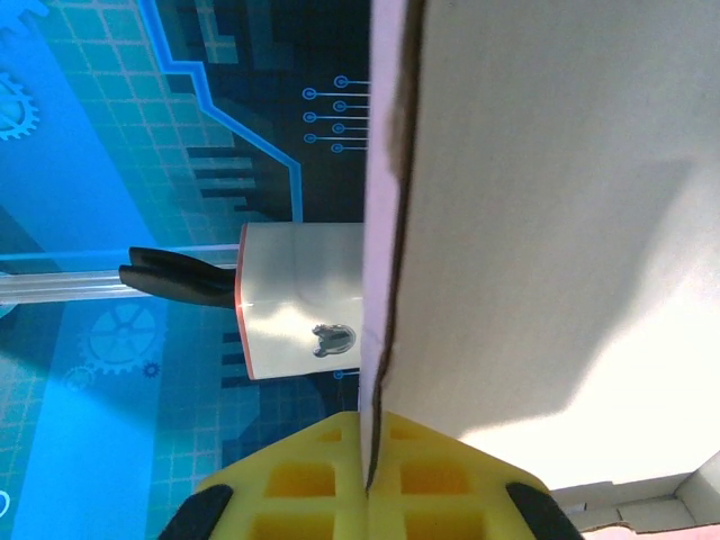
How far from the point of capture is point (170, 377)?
0.780 meters

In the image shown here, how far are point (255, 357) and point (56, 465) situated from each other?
52.6 cm

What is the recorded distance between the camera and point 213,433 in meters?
0.742

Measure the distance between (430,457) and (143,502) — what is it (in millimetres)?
777

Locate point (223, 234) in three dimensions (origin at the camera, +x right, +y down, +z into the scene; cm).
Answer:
(-24.6, -7.1, 78.4)

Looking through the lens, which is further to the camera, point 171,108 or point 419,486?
point 171,108

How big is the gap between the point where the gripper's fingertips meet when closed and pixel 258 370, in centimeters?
36.2

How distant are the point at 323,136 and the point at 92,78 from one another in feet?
0.928

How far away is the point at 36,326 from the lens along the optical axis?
2.626 feet

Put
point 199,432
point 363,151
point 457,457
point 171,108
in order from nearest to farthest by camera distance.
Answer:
point 457,457 < point 171,108 < point 363,151 < point 199,432

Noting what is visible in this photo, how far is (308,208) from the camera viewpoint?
74.8cm

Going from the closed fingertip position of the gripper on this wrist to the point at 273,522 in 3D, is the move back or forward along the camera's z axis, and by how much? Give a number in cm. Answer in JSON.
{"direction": "back", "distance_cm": 3.4}

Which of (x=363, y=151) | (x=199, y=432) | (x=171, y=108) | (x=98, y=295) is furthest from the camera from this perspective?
(x=98, y=295)

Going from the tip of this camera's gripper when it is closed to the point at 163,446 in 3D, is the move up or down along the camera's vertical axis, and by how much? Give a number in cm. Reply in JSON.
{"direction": "down", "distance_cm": 25.0}

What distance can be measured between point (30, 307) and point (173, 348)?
0.934 feet

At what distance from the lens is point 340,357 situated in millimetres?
440

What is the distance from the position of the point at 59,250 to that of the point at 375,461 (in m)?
0.884

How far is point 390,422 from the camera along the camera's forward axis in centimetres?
8.4

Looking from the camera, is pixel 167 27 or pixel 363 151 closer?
pixel 167 27

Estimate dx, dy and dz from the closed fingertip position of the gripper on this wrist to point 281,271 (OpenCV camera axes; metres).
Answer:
(-0.074, -0.037, 0.307)

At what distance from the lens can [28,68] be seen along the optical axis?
0.486 metres

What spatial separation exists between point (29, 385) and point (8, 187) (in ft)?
1.129

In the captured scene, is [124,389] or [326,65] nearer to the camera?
[326,65]

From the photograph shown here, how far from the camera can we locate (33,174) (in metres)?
0.616

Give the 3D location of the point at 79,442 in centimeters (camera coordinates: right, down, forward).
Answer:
(-46.3, 27.6, 71.5)

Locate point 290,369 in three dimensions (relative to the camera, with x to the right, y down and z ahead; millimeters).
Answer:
(-71, 96, 443)

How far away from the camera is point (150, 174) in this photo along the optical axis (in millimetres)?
643
